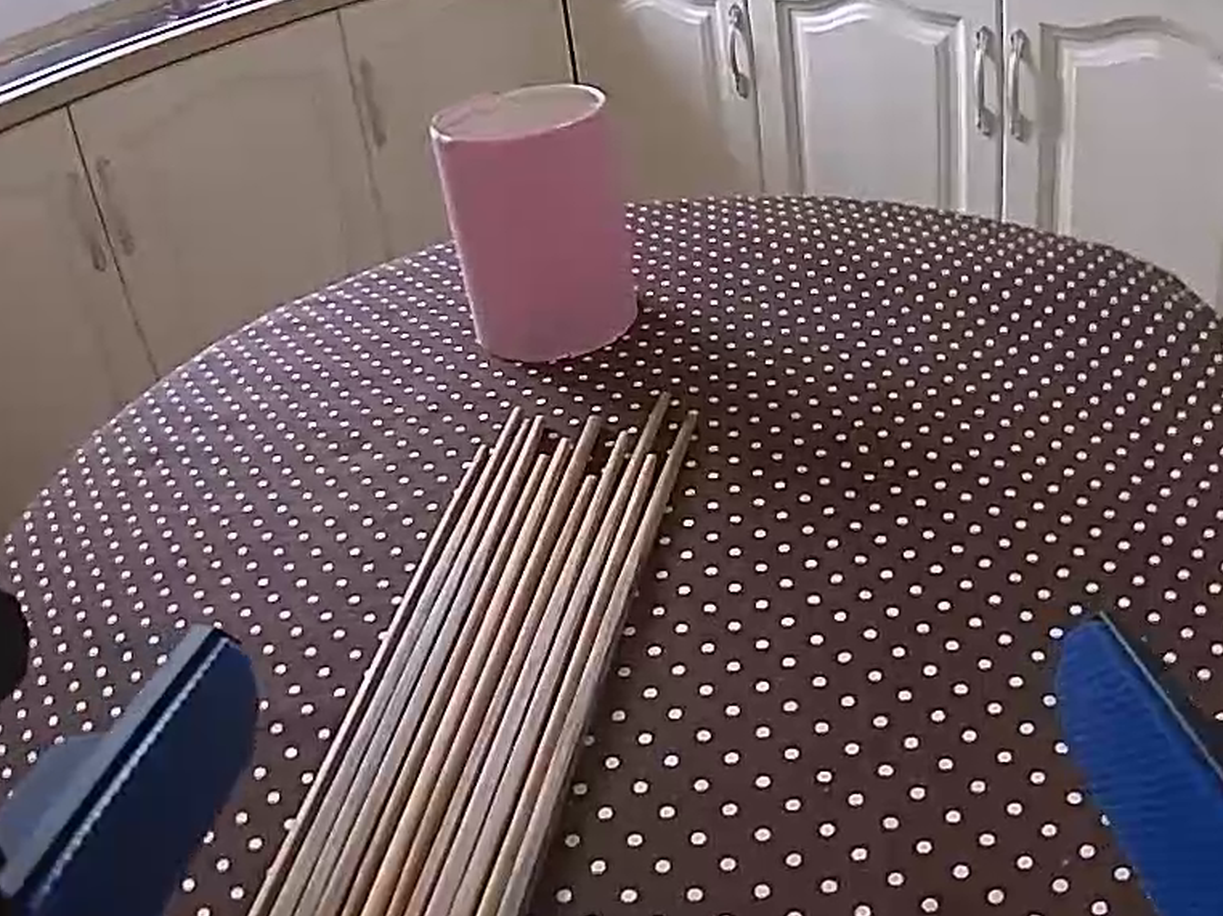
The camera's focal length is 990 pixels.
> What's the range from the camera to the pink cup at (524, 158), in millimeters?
approx. 396 millimeters
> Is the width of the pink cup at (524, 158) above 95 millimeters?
no
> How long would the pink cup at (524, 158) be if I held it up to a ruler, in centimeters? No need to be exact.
approx. 13 centimeters
